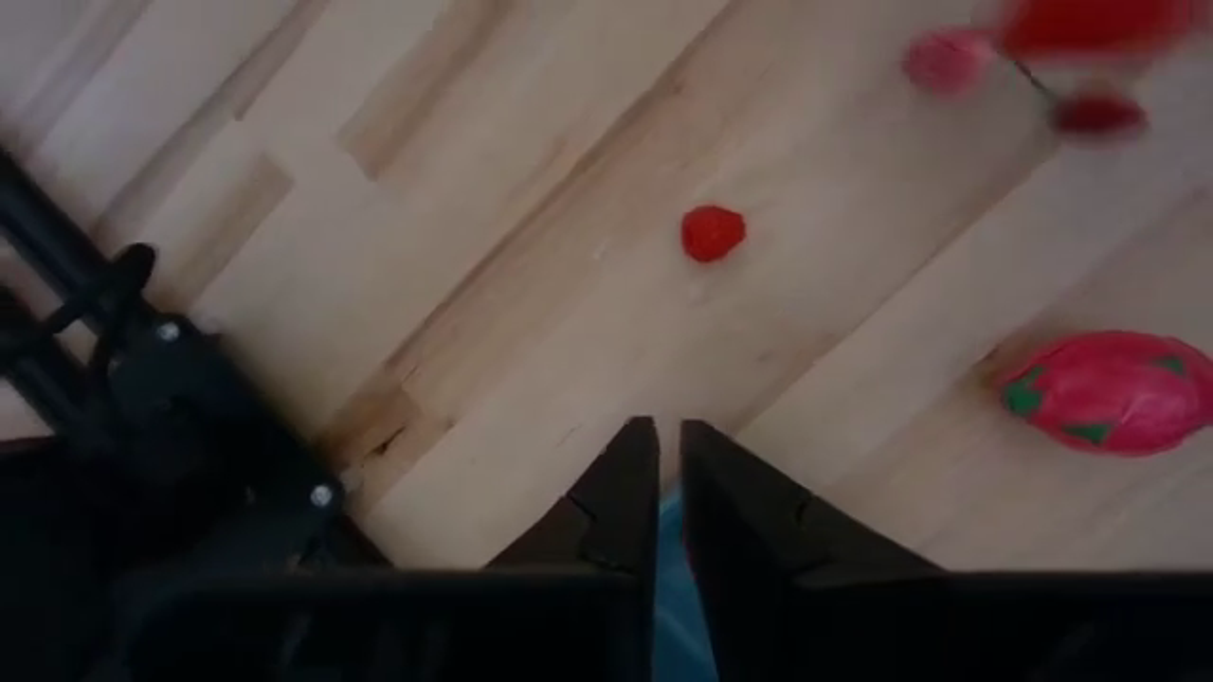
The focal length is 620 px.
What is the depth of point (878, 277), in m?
0.26
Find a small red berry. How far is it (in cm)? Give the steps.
Pixel: (713, 226)
Endpoints: (683, 233), (745, 233)
Size in pixels = 745 − 683 = 62 px
Real size ≈ 2.6 cm
Depth = focal length × real size ÷ size in pixels = 620 × 2.6 ÷ 62 = 26.0 cm
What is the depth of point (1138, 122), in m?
0.24
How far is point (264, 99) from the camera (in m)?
0.29
